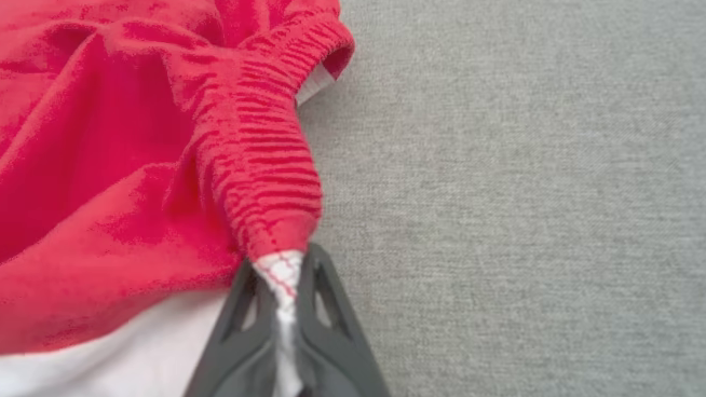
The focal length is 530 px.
How far are point (459, 153) and the elastic waistband near (267, 153) from each other?
About 9.8cm
the depth at point (269, 107)?
About 12.6cm
Tell me how far it is between point (628, 286) and point (504, 167).
About 5.3cm
Of the elastic waistband near (267, 153) and point (504, 167), which lies nearer to the camera?
The elastic waistband near (267, 153)
Can you tell me whether point (589, 201) or point (49, 37) is closer to the camera?
Point (49, 37)
